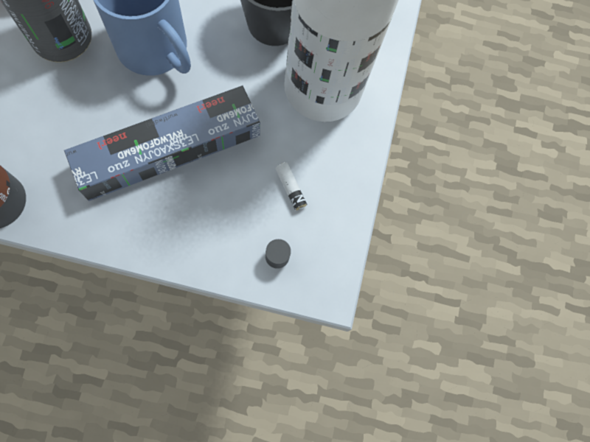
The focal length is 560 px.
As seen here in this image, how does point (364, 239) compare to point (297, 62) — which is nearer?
point (297, 62)

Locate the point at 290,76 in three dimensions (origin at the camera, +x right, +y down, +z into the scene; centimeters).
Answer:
(-0.4, -14.7, 57.3)

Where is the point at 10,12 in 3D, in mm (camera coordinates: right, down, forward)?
(-270, -198, 536)

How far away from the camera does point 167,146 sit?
55.9 cm

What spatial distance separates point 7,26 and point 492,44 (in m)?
1.223

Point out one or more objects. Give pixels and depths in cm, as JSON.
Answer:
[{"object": "battery", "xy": [290, 186], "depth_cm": 58.0}, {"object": "mug", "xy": [147, 34], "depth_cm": 54.6}, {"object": "box", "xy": [163, 143], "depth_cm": 56.0}, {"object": "cylinder", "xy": [277, 253], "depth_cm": 54.8}]

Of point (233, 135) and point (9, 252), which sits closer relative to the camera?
point (233, 135)

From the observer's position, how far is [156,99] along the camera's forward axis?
0.610 metres

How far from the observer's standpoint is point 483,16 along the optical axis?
1500 mm

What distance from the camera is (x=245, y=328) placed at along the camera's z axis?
1.244m

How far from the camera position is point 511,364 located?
4.145ft

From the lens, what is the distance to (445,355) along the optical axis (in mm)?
1259

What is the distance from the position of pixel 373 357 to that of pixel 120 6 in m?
0.911

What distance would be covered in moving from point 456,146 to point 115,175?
3.391ft

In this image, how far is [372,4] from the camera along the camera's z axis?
1.393 ft

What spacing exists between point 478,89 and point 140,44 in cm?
109.1

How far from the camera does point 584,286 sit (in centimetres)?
132.3
